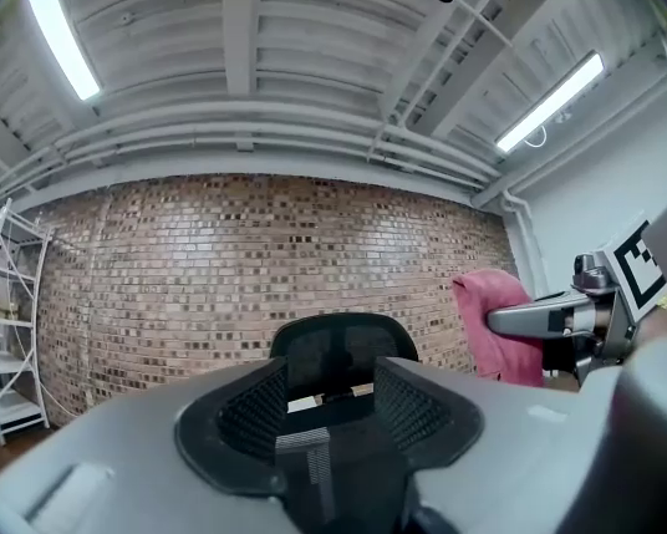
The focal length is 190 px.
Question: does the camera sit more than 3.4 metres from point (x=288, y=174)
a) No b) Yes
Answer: a

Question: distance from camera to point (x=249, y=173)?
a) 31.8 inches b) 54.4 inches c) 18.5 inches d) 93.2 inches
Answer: b

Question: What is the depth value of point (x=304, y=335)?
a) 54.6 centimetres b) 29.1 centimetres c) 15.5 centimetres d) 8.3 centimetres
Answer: b

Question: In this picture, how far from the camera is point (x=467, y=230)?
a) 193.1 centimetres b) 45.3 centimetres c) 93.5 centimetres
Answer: a

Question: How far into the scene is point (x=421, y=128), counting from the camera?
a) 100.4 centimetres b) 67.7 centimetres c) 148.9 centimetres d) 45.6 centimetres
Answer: c

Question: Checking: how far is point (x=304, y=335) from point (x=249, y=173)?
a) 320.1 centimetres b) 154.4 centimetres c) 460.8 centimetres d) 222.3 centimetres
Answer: b

